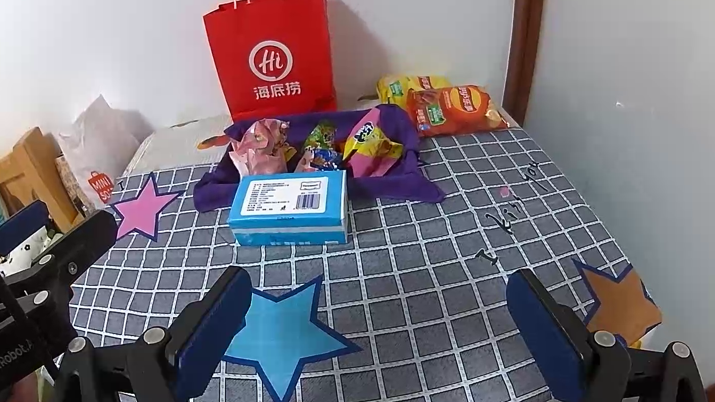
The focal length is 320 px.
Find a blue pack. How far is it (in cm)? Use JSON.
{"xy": [286, 208], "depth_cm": 38.7}
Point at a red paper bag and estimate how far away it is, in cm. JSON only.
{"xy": [269, 44], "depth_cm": 51.4}
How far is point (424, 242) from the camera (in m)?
0.412
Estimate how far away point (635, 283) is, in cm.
32.1
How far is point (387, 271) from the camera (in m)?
0.380
